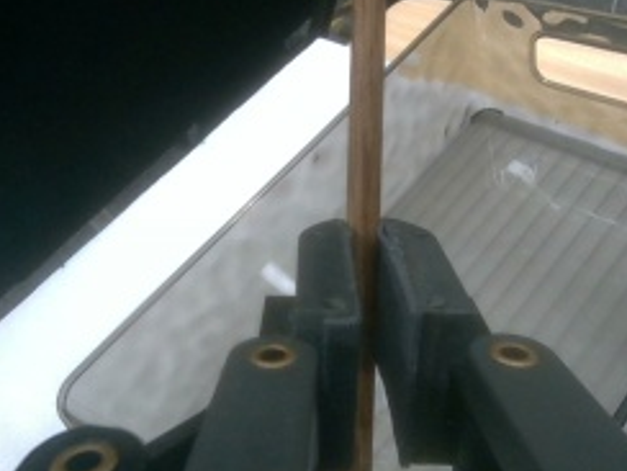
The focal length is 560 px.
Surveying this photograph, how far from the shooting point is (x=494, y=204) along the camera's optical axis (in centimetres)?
28.3

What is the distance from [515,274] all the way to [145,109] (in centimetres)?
107.8

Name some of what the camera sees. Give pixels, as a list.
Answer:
- wooden chopstick [363, 111]

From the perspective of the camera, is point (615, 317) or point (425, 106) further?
point (425, 106)

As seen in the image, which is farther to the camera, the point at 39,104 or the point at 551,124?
the point at 39,104

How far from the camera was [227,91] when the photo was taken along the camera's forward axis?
1.327m

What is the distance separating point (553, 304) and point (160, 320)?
0.547ft

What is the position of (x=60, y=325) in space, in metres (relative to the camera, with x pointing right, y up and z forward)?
(-0.150, -0.053, 0.331)

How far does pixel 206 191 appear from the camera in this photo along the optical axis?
358mm

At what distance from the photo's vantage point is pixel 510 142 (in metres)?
0.302

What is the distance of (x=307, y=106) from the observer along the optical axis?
37.6 centimetres

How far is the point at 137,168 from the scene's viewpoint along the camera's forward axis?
1.255 metres

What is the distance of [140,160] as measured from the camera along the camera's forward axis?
1.249 metres

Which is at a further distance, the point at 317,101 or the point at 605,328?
the point at 317,101

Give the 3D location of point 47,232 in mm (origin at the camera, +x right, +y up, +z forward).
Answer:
(-563, 6, 1178)

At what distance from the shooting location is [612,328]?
0.229 m

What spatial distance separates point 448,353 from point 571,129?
25.7 cm

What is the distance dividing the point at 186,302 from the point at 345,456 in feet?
0.537
